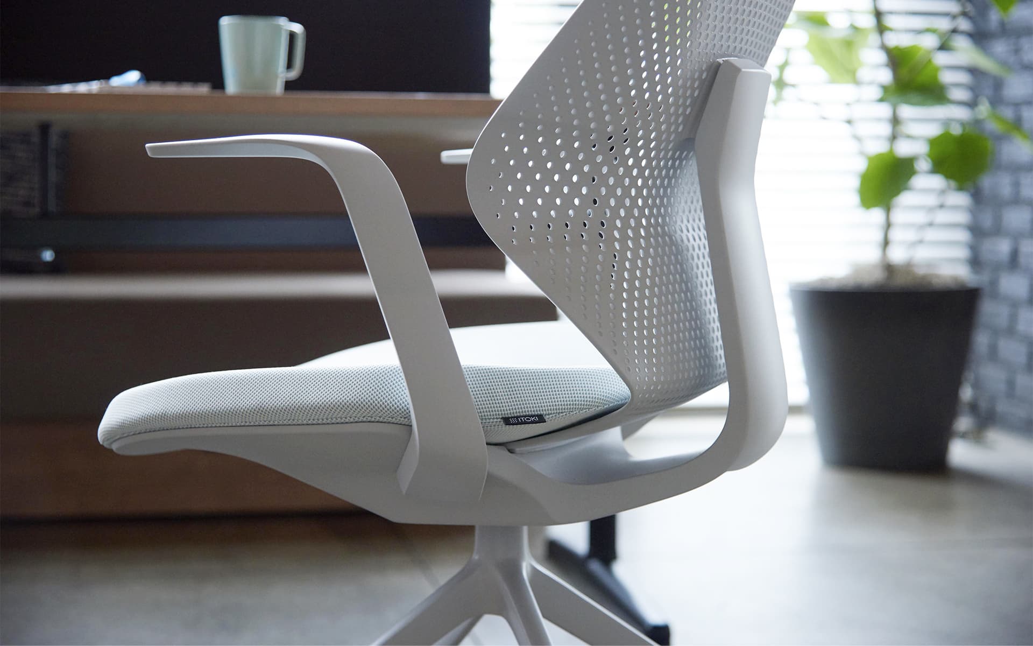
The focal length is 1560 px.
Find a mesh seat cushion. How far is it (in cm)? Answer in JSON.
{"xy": [359, 397], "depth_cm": 130.3}
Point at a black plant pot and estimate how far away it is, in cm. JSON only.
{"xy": [883, 370], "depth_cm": 269.8}
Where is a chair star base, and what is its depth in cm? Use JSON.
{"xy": [508, 598], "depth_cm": 154.2}
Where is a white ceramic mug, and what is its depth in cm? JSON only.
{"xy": [258, 53], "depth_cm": 189.4}
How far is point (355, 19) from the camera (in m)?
2.64
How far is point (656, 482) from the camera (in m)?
1.36
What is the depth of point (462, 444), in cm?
127.2
